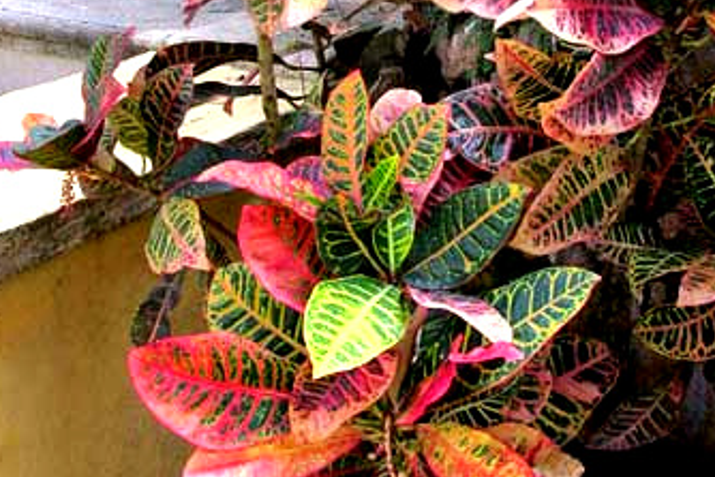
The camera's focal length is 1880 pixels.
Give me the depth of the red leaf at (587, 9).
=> ~180.0 centimetres
